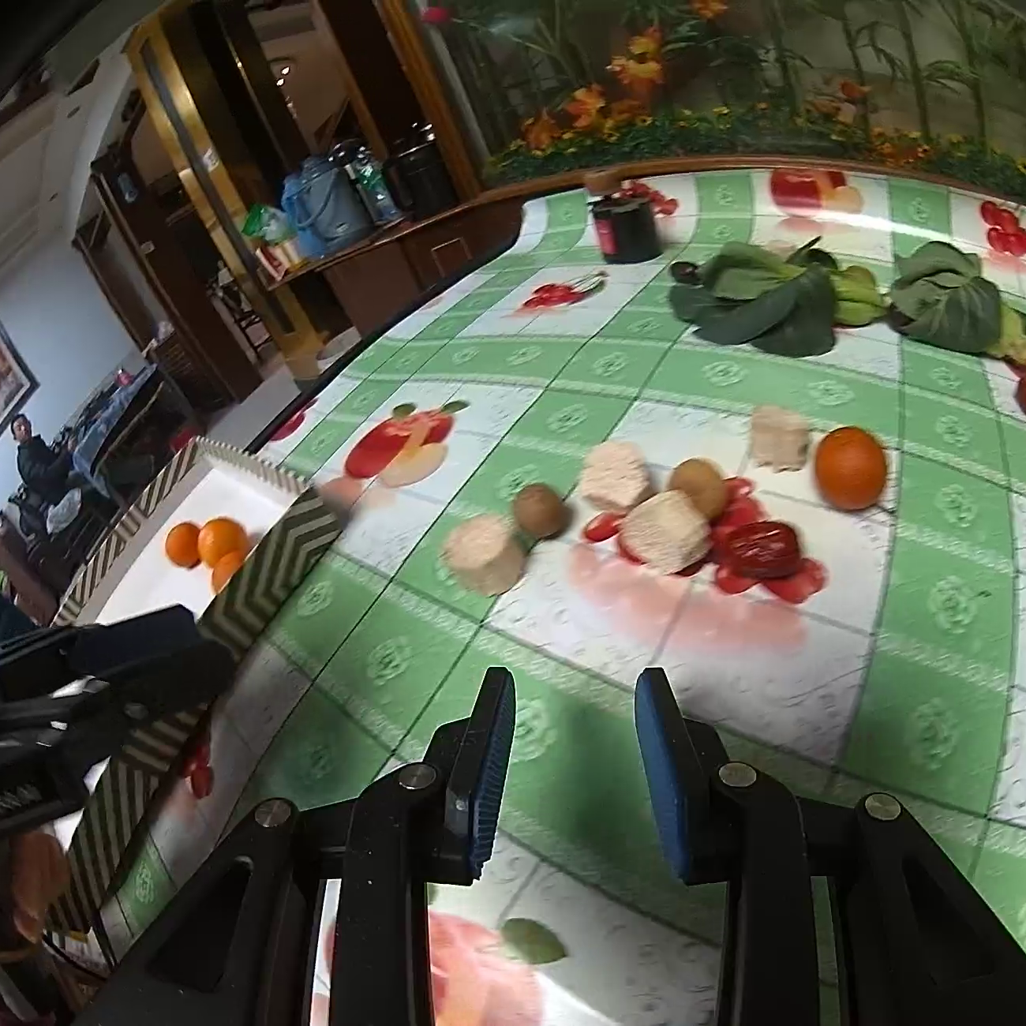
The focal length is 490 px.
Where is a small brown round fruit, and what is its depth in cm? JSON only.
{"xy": [696, 475], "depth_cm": 17.3}
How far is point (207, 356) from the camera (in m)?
2.642
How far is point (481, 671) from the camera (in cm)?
17.4
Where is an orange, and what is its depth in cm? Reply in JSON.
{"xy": [849, 461], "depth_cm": 15.1}
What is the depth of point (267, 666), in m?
0.205
